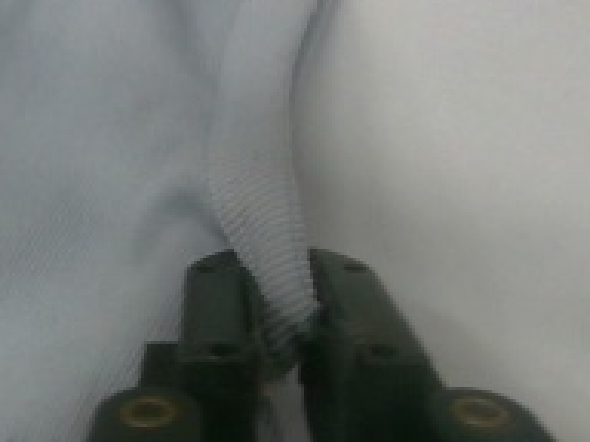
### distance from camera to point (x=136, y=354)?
Around 0.110 m.

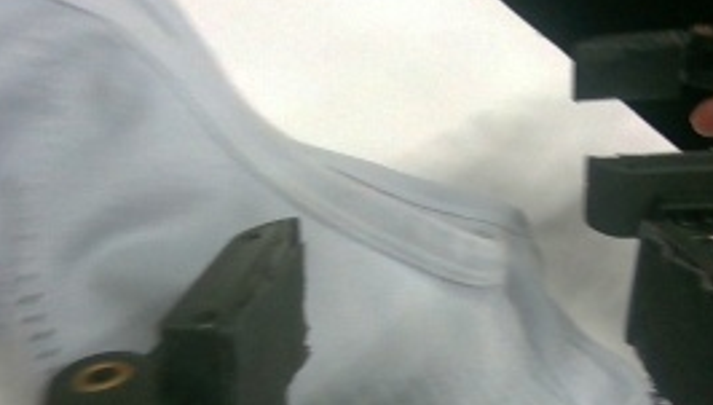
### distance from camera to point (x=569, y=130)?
Around 0.330 m.

